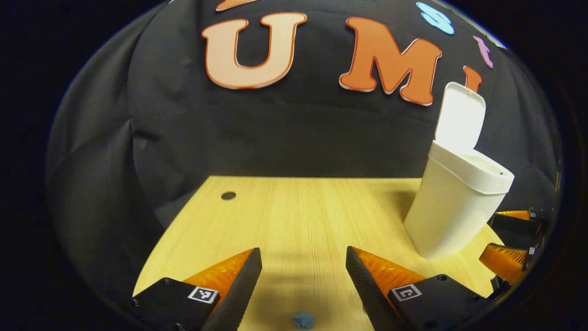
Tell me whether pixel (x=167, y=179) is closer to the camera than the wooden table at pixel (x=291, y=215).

No

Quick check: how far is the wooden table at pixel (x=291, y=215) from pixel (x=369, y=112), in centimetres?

It comes to 41.1 centimetres.

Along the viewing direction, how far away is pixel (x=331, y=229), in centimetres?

Estimated at 34.3 centimetres.

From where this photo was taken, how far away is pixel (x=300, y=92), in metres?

It's about 0.456 metres away.

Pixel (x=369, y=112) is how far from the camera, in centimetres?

47.5 centimetres.

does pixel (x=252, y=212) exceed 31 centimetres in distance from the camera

Yes

